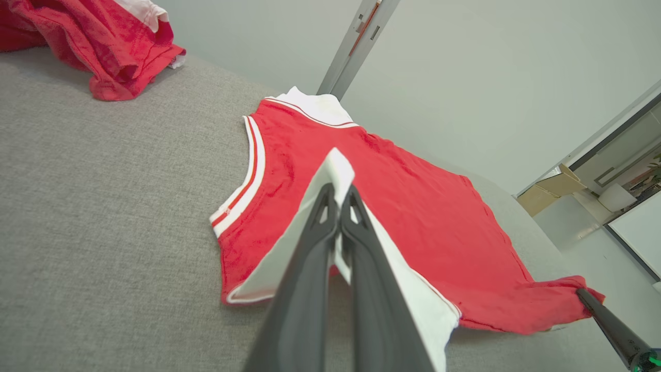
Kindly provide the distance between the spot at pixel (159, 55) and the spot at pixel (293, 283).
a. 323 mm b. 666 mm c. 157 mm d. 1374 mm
a
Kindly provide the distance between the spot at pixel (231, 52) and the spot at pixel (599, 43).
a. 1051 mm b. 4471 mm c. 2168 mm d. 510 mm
a
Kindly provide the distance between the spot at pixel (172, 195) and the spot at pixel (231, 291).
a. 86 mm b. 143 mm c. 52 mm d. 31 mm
a
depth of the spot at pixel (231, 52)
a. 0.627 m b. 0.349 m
a
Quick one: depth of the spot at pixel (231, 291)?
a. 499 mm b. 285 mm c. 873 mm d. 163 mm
d
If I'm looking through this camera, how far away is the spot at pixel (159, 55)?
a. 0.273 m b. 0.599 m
a
